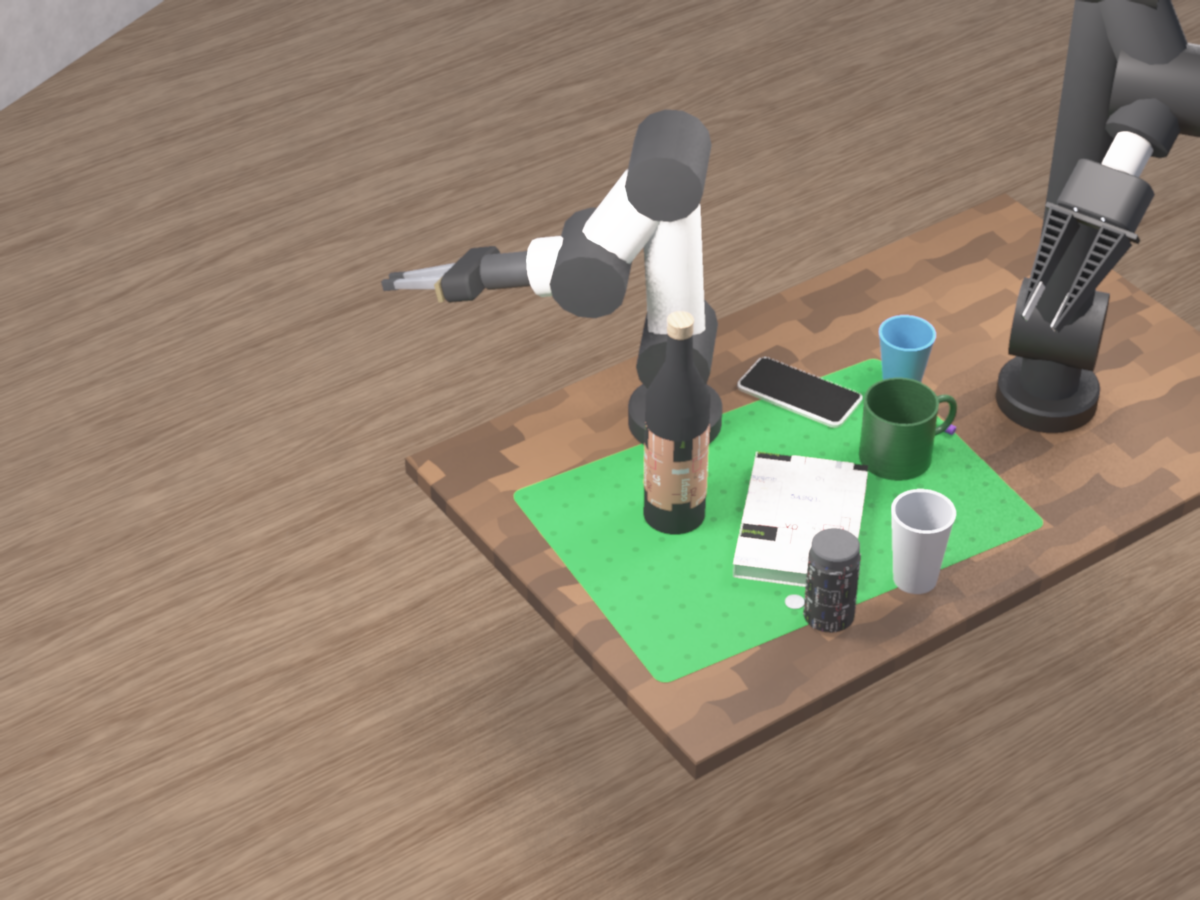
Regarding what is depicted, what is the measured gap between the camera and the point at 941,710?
11.856 ft

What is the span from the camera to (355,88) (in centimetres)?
487.6

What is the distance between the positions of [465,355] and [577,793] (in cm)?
102.2

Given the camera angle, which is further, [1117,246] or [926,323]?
[926,323]

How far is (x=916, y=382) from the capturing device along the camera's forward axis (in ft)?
9.746

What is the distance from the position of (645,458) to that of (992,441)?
0.474 metres

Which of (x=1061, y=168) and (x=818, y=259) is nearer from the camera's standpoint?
(x=1061, y=168)

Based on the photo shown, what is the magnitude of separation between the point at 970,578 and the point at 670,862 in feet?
2.555

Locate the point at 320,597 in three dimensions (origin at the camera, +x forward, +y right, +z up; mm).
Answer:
(3788, -440, -232)

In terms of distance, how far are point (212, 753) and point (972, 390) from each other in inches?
49.47

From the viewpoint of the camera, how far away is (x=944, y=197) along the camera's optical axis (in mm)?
4600

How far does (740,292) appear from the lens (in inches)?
172.31

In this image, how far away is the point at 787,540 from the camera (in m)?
2.856

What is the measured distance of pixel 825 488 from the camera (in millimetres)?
2924

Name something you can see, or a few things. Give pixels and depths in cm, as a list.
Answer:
- book [794,513]: 289.1 cm
- bottle [676,437]: 279.1 cm

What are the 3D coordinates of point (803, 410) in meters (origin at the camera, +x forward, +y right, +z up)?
(3.055, 0.259, 0.050)

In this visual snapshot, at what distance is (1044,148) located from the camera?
4.724 meters

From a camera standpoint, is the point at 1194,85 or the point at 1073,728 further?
the point at 1073,728
